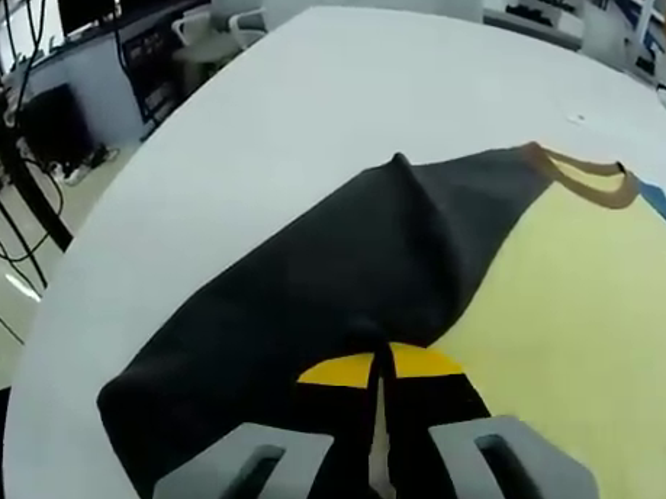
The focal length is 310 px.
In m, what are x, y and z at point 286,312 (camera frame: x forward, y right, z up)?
(0.134, -0.021, -0.028)

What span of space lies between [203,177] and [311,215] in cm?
9.4

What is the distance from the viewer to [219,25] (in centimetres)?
144.3

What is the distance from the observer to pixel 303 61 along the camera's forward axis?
34.6 centimetres

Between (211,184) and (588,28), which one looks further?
(588,28)

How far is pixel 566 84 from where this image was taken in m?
0.356

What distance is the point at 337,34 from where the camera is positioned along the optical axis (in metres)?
0.446

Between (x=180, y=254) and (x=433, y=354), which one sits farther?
(x=180, y=254)

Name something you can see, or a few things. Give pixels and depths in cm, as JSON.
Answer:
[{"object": "dark charcoal sleeve", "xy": [328, 283], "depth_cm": 14.3}, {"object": "brown collar", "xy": [586, 173], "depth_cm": 19.9}]

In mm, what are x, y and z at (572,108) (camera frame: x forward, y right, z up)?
(295, 328, 187)

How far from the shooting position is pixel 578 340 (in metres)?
0.118

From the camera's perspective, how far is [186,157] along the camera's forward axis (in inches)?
8.74

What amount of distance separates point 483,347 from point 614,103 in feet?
1.904

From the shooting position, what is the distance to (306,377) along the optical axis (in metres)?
0.092

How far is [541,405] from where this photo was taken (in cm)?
10.3

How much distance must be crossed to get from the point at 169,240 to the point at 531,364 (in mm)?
209

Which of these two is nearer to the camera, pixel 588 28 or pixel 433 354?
pixel 433 354

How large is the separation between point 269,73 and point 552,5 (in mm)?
2745
